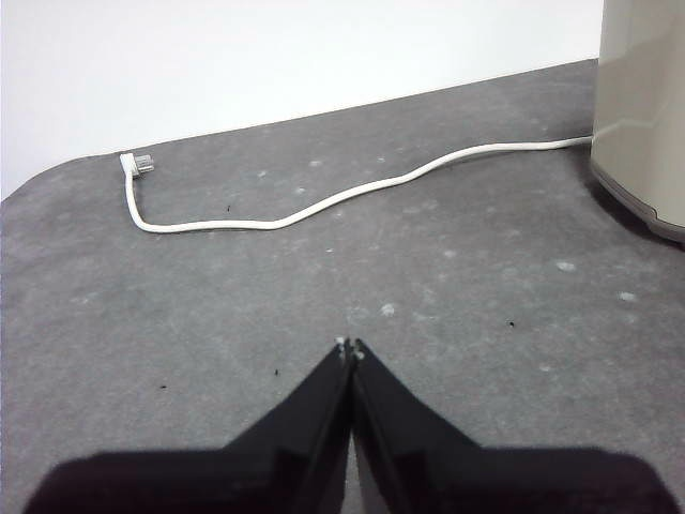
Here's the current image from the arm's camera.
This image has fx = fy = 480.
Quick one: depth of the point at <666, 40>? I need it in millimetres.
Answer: 272
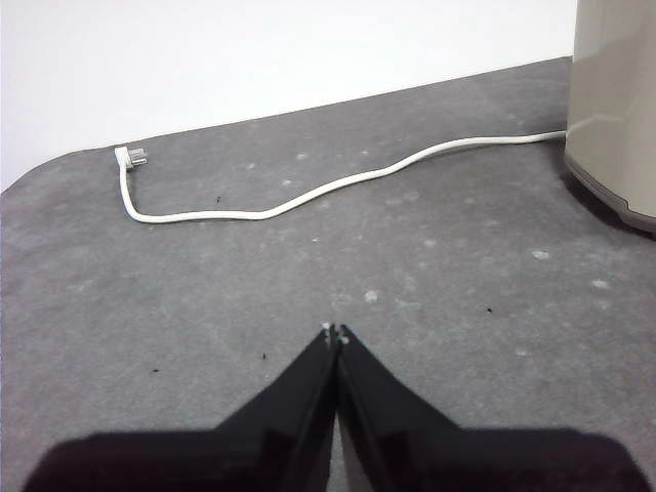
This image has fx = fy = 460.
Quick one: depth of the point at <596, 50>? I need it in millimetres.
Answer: 320
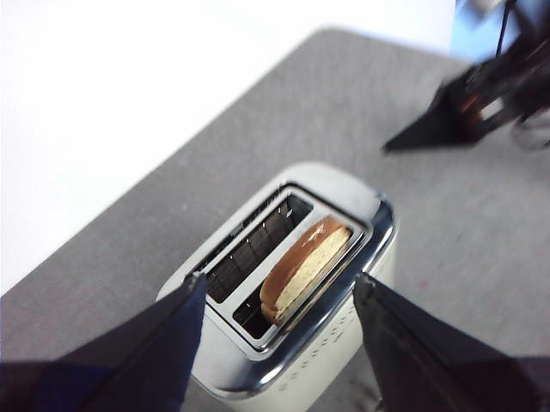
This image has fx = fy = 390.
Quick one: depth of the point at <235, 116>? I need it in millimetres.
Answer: 825
